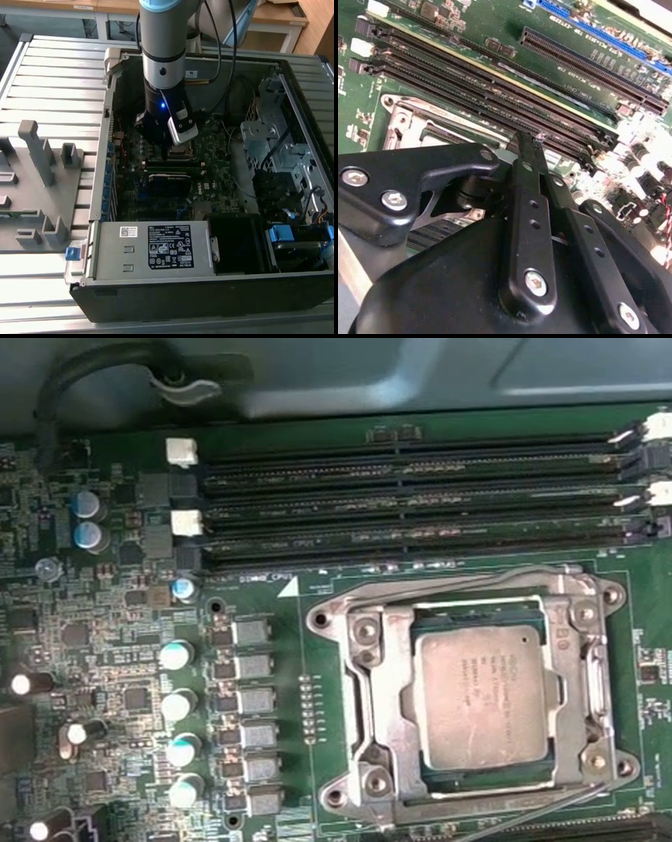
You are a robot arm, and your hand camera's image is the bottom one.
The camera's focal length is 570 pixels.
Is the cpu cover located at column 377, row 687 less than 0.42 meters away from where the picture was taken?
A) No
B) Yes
B
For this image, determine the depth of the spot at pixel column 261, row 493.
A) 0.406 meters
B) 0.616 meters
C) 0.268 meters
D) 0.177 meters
D
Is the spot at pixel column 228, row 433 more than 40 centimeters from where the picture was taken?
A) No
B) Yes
A
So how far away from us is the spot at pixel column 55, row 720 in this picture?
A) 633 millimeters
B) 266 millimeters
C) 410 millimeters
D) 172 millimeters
D
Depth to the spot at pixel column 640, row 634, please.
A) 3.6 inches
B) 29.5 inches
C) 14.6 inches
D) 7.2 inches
D
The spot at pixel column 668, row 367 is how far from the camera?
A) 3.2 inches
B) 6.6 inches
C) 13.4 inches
B
